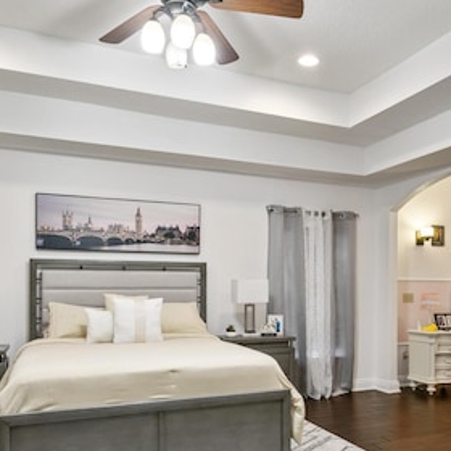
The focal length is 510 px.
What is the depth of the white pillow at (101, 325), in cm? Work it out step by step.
Opposite edges: (99, 308), (99, 343)
Real size ≈ 29.0 cm
Size in the image = 343 − 308 = 35 px
Distance = focal length × real size / size in the image = 510 × 29.0 / 35 = 422.6 cm
